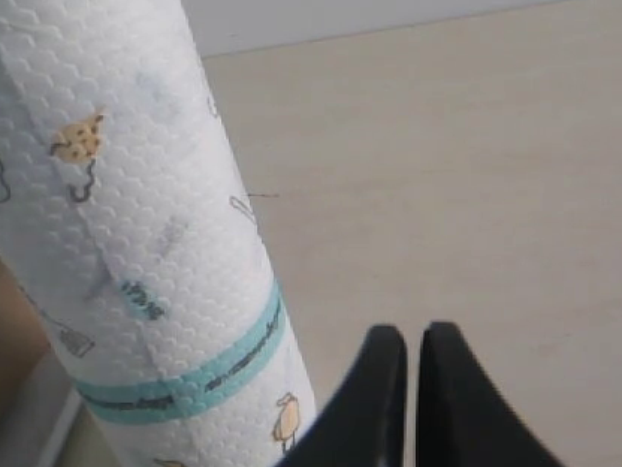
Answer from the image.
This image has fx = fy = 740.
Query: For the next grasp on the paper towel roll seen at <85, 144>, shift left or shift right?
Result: Easy: left.
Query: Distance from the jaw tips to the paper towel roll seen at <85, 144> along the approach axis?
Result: 9.9 centimetres forward.
